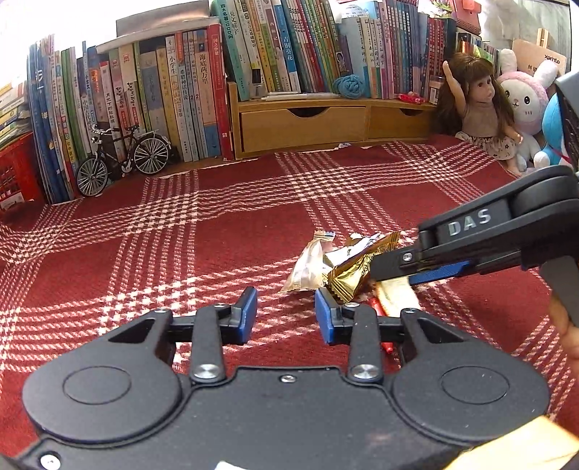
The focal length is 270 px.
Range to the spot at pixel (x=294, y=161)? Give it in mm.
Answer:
406mm.
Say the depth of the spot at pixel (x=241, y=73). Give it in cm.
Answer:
40.6cm.
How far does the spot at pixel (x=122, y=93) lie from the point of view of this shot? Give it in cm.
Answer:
34.4cm.
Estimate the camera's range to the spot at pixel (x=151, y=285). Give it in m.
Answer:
0.202m.
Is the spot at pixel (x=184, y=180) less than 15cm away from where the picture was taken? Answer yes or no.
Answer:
No.
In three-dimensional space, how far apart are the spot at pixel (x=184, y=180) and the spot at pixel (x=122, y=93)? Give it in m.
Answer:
0.197m.
